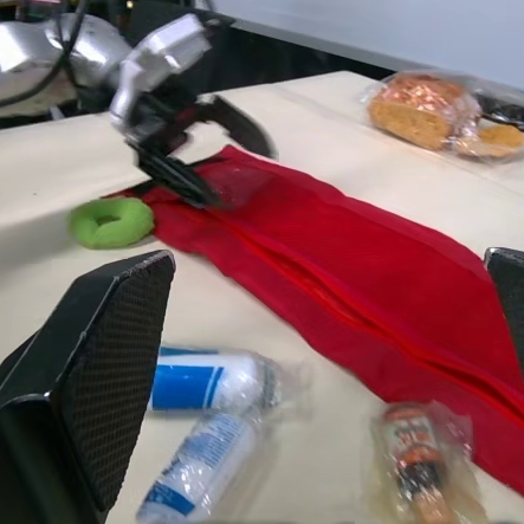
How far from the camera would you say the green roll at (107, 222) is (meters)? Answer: Roughly 0.41 m from the viewpoint.
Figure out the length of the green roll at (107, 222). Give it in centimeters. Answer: Looks like 7 cm.
